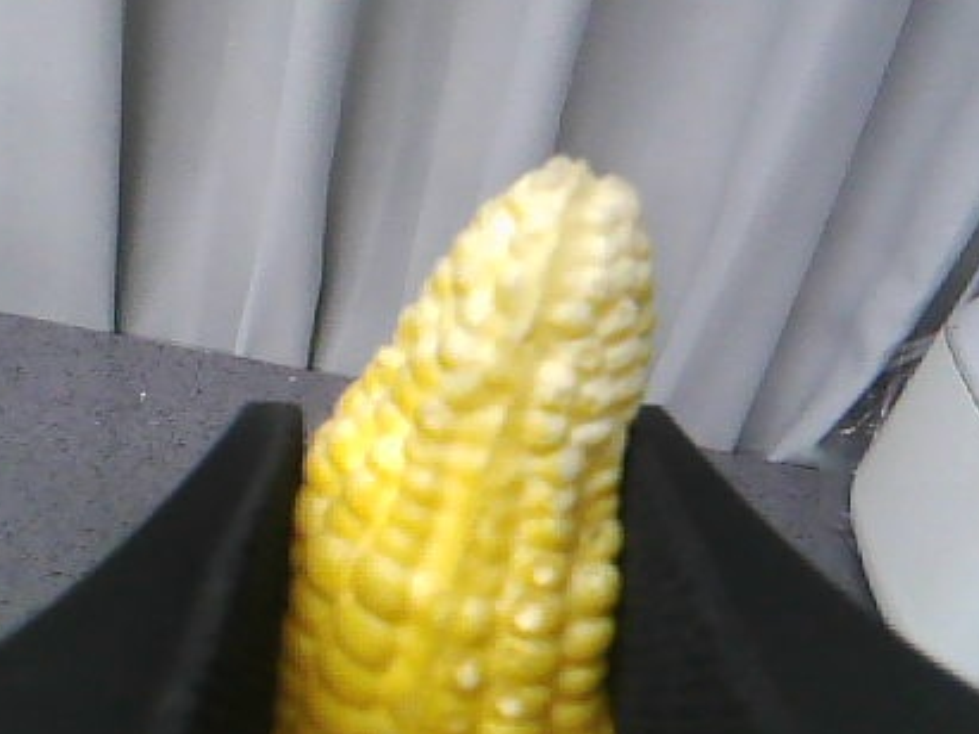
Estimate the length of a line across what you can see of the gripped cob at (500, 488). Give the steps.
Physical size ≈ 2.8 cm
Edge pixels: (306, 472), (614, 498)
Size in pixels = √((614 - 306)² + (498 - 472)²) = 309 px
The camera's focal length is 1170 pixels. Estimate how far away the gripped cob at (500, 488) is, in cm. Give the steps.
Distance from the camera = focal length × physical size / size in pixels = 1170 × 2.8 / 309 = 10.6 cm
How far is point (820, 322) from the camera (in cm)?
70.5
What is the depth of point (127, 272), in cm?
72.3
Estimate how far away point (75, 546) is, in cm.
57.2
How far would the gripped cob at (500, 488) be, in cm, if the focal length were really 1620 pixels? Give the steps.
Distance from the camera = focal length × physical size / size in pixels = 1620 × 2.8 / 309 = 14.7 cm
